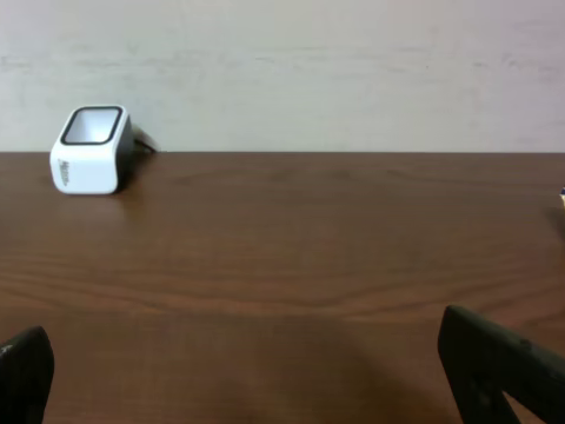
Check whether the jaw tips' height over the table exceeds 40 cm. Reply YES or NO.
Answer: NO
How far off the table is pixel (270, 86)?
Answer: Relative to the table, the height of pixel (270, 86) is 10.3 cm.
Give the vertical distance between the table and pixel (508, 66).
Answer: Relative to the table, the height of pixel (508, 66) is 12.9 cm.
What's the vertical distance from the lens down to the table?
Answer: The camera is 24.5 cm above the table.
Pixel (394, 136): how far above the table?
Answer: Pixel (394, 136) is 2.7 cm above the table.
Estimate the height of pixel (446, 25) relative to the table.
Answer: Relative to the table, the height of pixel (446, 25) is 18.2 cm.
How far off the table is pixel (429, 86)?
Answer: Measured up from the table, pixel (429, 86) is at 10.2 cm.
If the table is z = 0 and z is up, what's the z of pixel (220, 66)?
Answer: Relative to the table, the height of pixel (220, 66) is 13.3 cm.
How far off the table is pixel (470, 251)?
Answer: Measured up from the table, pixel (470, 251) is at 0.0 cm.
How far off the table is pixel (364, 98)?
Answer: Relative to the table, the height of pixel (364, 98) is 8.5 cm.
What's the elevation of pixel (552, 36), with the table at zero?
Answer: Measured up from the table, pixel (552, 36) is at 16.5 cm.
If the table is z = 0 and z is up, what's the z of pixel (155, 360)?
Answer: Pixel (155, 360) is 0.0 cm above the table.
